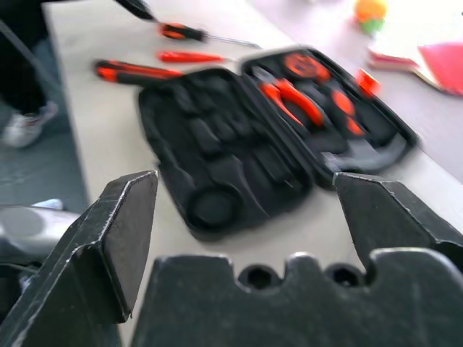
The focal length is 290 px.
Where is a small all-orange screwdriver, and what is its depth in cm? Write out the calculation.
Pixel: (166, 56)
Opposite edges: (158, 56), (223, 56)
Size in the image = 223 − 158 = 65 px
True size ≈ 10.3 cm
Depth = focal length × true size / size in the image = 290 × 10.3 / 65 = 46.0 cm
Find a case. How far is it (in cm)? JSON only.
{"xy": [239, 165], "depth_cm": 30.8}
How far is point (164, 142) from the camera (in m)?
0.33
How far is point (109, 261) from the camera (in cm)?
6.1
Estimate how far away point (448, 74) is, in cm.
41.5
